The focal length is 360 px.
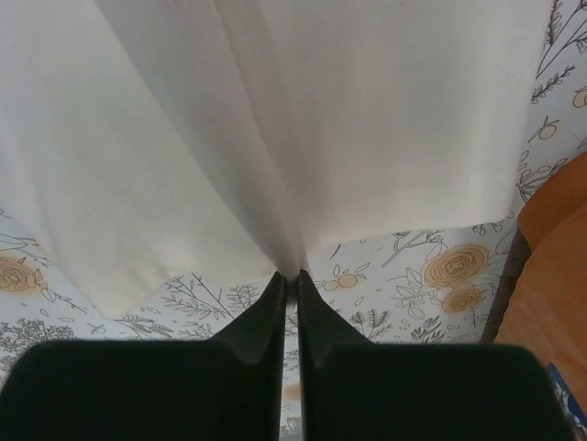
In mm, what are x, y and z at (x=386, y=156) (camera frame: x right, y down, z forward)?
(38, -28, 147)

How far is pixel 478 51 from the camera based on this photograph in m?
0.120

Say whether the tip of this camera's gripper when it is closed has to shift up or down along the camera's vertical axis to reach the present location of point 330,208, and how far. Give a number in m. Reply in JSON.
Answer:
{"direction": "up", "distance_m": 0.027}

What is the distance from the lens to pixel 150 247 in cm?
16.9

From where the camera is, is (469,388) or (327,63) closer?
(469,388)

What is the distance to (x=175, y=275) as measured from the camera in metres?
0.185

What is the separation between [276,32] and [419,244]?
132 mm

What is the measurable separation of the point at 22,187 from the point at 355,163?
0.132m

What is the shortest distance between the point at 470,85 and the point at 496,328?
0.216 metres

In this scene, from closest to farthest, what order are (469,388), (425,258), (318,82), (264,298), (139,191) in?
(469,388) → (264,298) → (318,82) → (139,191) → (425,258)

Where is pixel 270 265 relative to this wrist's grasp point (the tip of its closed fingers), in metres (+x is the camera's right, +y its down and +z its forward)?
(-0.011, 0.001, 0.034)

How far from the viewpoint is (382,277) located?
0.699 ft

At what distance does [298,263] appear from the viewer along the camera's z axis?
0.153 m

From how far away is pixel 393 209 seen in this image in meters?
0.166

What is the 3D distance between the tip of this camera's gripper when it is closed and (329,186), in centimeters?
4.0

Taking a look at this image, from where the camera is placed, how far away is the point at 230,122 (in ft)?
0.426

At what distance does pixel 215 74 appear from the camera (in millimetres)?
118

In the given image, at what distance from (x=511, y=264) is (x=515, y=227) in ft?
0.113

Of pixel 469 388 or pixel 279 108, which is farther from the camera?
pixel 279 108

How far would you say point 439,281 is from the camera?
0.222 meters

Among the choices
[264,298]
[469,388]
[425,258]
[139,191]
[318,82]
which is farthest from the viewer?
[425,258]

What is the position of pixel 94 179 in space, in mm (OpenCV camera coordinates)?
(-79, -18, 142)

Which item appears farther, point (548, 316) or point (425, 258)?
point (425, 258)

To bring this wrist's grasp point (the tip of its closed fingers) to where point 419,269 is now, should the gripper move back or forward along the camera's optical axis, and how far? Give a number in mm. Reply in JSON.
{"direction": "forward", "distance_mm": 62}

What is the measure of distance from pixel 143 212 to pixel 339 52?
0.103 meters

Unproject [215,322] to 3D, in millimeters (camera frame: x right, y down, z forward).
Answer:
(-50, 62, 226)

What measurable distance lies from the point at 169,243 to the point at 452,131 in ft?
0.435
